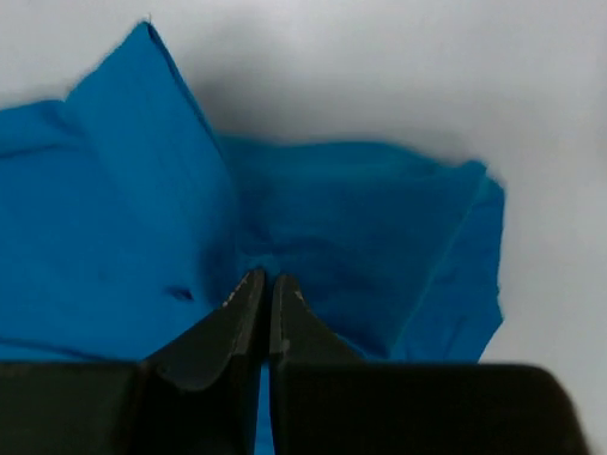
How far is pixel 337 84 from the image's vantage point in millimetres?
252

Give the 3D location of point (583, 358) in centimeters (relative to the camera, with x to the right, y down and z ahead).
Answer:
(18.3, 8.6, 30.7)

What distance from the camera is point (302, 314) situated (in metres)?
0.10

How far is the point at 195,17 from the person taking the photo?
24.5 centimetres

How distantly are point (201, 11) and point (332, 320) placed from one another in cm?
17.2

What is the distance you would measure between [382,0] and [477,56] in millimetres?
56

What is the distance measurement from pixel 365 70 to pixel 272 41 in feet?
0.17

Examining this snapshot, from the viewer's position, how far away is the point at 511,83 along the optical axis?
243 millimetres

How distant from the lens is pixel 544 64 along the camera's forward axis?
23.7cm

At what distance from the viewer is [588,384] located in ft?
1.03

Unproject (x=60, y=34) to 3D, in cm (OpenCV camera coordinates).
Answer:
(-13.6, -10.8, 25.6)

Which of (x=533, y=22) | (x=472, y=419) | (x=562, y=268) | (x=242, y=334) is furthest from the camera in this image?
(x=562, y=268)

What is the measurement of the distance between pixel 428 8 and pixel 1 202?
24.6 cm

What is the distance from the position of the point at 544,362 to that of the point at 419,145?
172 millimetres

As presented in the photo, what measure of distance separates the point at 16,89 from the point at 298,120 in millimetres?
170

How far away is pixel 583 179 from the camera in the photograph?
0.850 feet

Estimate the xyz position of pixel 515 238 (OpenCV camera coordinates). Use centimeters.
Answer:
(12.4, 0.7, 27.8)

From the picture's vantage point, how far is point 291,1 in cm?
23.8

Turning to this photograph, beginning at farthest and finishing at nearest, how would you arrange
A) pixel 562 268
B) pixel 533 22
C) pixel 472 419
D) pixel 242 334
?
1. pixel 562 268
2. pixel 533 22
3. pixel 242 334
4. pixel 472 419

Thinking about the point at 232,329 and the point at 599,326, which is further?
the point at 599,326

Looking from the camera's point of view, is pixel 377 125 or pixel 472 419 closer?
pixel 472 419

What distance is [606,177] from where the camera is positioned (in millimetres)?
258
